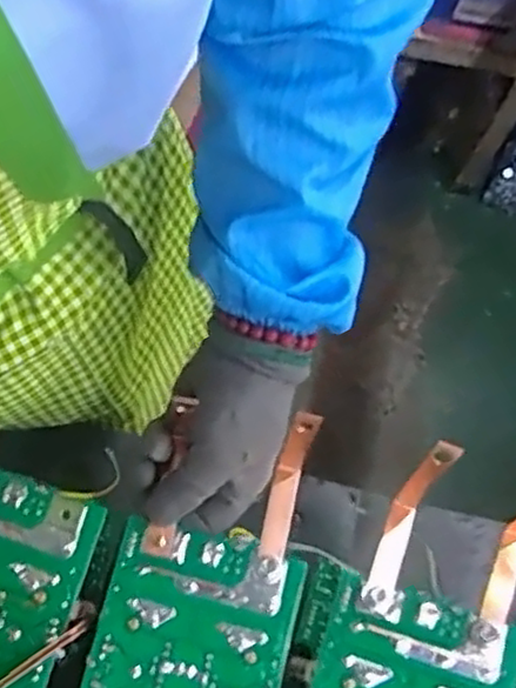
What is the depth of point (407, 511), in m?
0.45
